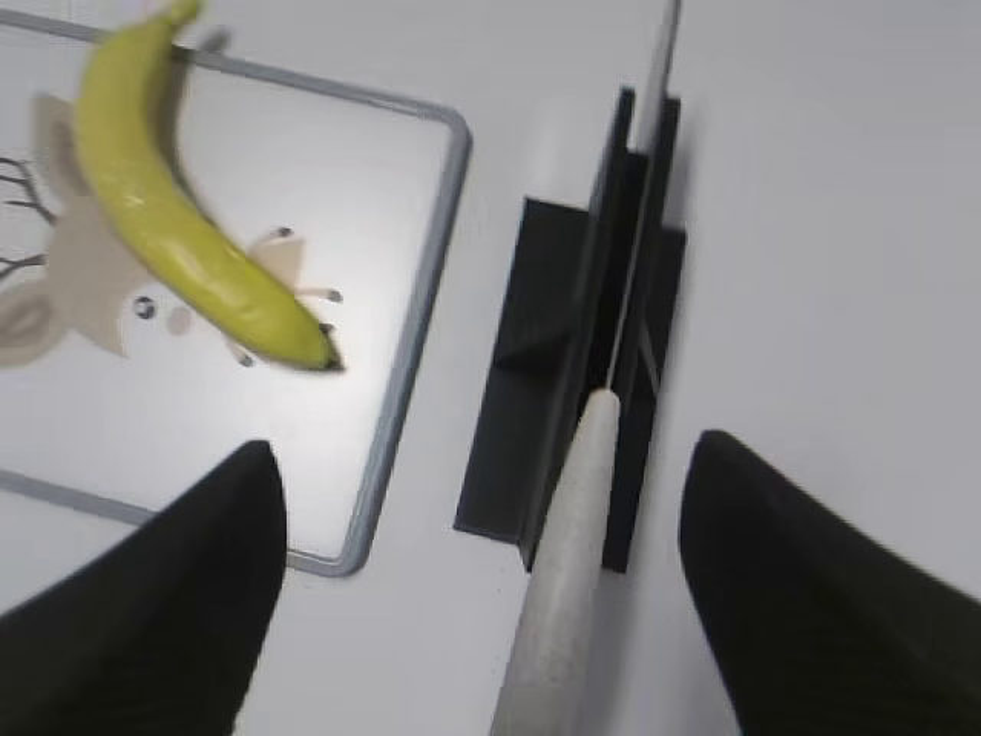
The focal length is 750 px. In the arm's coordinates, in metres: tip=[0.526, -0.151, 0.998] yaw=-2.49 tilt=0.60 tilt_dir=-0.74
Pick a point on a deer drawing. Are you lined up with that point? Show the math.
Deer drawing: pixel (89, 276)
Where the gripper would land if it went straight down: (535, 473)
Gap right in the picture ≈ -0.201 m
Gap up in the picture ≈ 0.092 m
Picture right, in the arm's axes = (cos(yaw), sin(yaw)) = (cos(-2.49), sin(-2.49)) = (-0.795, -0.606)
Picture up, in the arm's axes = (-sin(yaw), cos(yaw)) = (0.606, -0.795)
Move = gap right × picture right + gap up × picture up = -0.201 × (-0.795, -0.606) + 0.092 × (0.606, -0.795) = (0.216, 0.049) m
Goal = tip + move = (0.526, -0.151) + (0.216, 0.049) = (0.742, -0.102) m
Distance to move = √(0.216² + 0.049²) = 0.221 m
Lined up (within 0.02 m)? 0.221 ≥ 0.02, so no
